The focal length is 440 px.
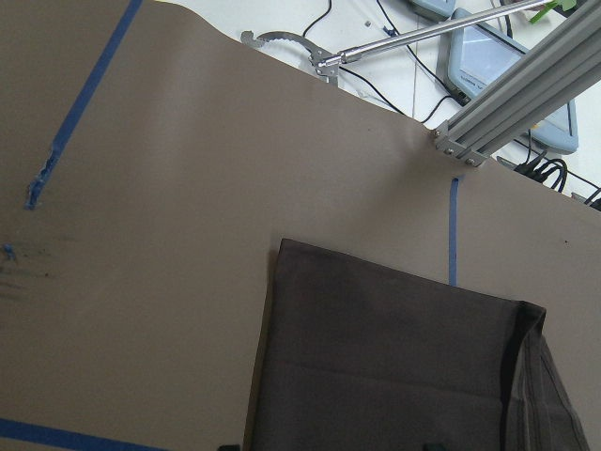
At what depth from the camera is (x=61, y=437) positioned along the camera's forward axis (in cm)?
28.4

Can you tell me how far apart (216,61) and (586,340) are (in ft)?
1.743

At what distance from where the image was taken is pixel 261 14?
661 mm

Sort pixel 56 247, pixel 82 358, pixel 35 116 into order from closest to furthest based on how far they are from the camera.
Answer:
pixel 82 358, pixel 56 247, pixel 35 116

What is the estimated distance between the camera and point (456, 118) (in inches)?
19.96

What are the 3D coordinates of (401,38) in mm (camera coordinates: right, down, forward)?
(162, -305, 704)

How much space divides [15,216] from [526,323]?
1.656 ft

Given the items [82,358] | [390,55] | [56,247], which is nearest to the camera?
[82,358]

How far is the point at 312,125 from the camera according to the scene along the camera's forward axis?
0.475 m

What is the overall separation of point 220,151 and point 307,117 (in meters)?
0.114

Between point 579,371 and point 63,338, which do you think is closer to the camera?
point 63,338

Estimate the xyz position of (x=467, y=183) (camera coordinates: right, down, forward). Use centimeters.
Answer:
(20.5, -5.5, 54.0)

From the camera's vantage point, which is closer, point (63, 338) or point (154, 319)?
point (63, 338)

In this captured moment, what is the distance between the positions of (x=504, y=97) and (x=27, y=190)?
0.448 m

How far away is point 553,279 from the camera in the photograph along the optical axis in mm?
536

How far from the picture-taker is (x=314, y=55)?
651 millimetres

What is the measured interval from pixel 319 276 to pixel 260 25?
430 mm

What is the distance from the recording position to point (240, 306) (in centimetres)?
36.7

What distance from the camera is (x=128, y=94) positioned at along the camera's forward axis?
400mm

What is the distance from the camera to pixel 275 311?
0.377 meters

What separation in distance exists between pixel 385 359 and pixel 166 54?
0.363m

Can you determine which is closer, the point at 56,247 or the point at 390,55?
the point at 56,247

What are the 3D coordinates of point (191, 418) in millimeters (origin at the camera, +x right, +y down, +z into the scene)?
(-80, 139, 319)
